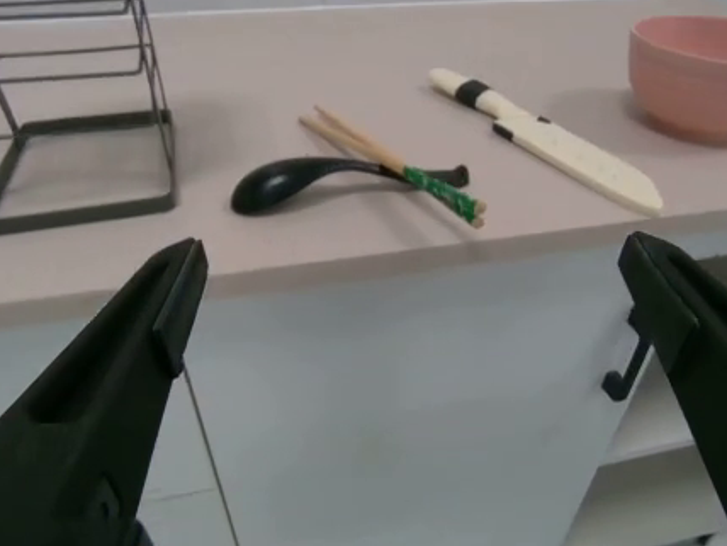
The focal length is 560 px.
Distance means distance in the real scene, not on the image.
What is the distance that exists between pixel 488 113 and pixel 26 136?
1.272 ft

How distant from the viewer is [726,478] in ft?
0.30

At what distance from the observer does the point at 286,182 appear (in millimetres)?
370

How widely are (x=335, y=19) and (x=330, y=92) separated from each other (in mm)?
285

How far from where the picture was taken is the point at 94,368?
0.308ft

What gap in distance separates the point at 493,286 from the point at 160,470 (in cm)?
29.4

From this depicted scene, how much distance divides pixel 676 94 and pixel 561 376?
0.25m

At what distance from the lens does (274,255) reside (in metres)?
0.34

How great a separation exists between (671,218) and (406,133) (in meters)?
0.22

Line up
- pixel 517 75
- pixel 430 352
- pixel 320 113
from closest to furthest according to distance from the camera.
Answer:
pixel 430 352, pixel 320 113, pixel 517 75

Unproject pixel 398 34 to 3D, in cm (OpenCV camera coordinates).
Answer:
(4.4, -30.1, 71.6)

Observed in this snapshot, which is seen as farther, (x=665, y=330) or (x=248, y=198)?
(x=248, y=198)

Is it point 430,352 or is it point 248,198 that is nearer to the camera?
point 248,198

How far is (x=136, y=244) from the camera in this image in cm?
35.0

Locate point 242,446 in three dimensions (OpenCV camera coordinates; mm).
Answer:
(-97, 138, 441)

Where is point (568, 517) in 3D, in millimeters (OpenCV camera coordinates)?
(249, 299, 663)

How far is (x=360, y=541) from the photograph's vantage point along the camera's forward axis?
0.58m

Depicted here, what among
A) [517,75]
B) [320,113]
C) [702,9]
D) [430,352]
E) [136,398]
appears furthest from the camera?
[702,9]

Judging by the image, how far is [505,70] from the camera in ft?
1.99

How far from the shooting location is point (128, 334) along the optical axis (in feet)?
0.33

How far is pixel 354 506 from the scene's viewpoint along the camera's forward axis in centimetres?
53.2

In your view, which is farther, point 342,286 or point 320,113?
point 320,113

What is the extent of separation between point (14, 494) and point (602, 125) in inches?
20.38
